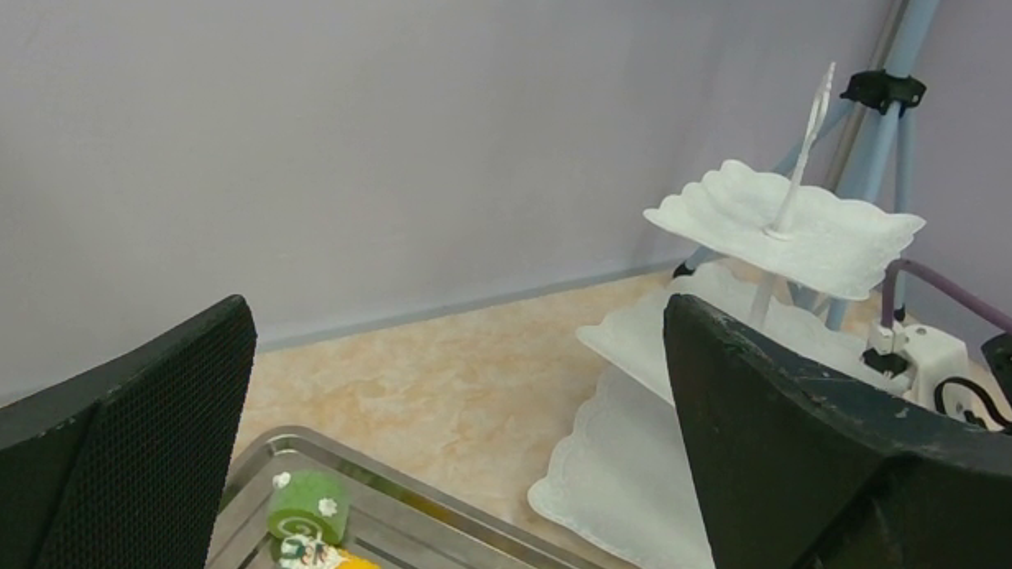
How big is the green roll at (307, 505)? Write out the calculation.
Real size ≈ 6.0 cm
Edge pixels: (269, 501), (349, 511)
Size in pixels = √((349 - 269)² + (511 - 501)²) = 81 px
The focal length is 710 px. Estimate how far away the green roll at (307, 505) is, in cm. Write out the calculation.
Depth = focal length · real size / size in pixels = 710 · 6.0 / 81 = 52.6 cm
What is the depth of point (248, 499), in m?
0.577
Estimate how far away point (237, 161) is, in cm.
64.9
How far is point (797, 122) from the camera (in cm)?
91.1
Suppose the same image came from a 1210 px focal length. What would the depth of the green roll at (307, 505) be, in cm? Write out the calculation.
Depth = focal length · real size / size in pixels = 1210 · 6.0 / 81 = 89.6 cm
